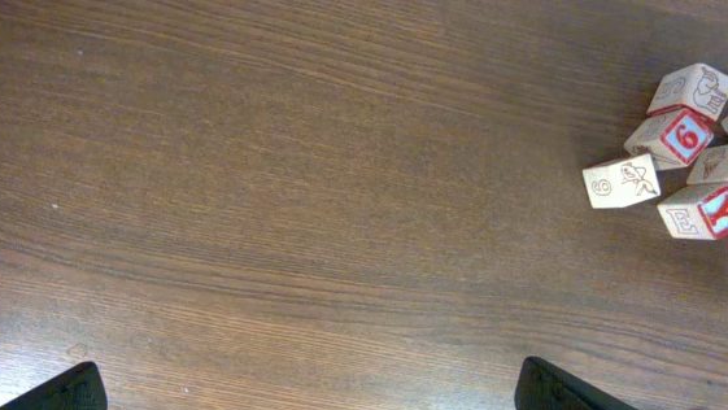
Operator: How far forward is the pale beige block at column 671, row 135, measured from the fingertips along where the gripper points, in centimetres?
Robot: 22.0
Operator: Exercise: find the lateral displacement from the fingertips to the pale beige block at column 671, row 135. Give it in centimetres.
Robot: 24.8 right
